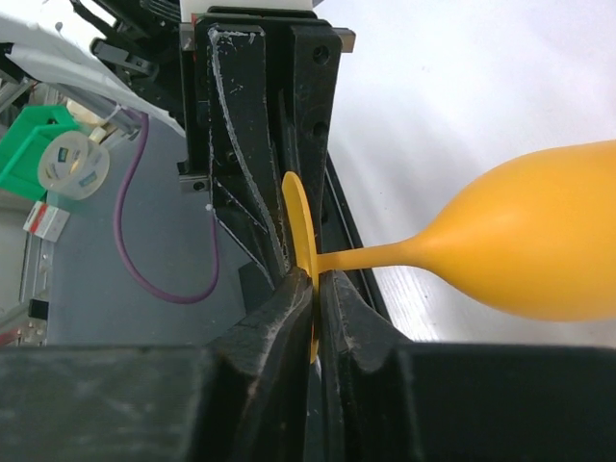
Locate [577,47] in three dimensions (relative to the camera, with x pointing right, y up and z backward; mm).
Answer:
(246, 167, -364)

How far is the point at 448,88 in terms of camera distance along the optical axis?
0.42m

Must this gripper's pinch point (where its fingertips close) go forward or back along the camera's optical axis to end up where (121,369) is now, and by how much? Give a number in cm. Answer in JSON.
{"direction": "back", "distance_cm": 11.6}

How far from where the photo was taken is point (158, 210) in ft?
2.00

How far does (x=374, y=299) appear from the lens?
15.22 inches

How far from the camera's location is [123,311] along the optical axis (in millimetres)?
571

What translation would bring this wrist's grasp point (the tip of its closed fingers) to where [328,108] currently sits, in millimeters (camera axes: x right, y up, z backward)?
(6, 73, -38)

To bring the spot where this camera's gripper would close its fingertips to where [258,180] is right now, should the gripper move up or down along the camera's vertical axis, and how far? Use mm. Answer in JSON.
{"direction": "up", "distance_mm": 39}

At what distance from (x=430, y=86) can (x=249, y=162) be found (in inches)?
12.80

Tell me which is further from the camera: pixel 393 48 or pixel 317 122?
pixel 393 48

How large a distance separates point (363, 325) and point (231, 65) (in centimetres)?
12.4

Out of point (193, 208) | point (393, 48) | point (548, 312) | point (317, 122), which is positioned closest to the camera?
point (548, 312)

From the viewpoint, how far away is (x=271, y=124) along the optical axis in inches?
7.51

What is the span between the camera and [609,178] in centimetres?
15.5

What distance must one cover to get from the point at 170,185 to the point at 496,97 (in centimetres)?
44.8

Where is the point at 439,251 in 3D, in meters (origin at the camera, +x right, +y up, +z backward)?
(0.054, -0.009, -0.169)

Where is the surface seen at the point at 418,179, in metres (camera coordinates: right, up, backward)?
(0.109, 0.051, -0.404)

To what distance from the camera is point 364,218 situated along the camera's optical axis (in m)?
0.42

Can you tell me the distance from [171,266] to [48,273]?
0.30m

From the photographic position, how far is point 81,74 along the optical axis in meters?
0.40

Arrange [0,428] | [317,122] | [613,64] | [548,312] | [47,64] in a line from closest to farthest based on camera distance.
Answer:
[0,428]
[548,312]
[317,122]
[613,64]
[47,64]

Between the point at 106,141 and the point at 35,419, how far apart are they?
2.678 feet

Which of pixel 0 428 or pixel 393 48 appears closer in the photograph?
pixel 0 428

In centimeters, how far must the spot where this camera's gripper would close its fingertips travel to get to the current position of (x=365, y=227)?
27.6

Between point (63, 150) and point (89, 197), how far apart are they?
89 mm

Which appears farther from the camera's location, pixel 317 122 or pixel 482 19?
pixel 482 19

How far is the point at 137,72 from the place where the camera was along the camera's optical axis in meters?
0.29
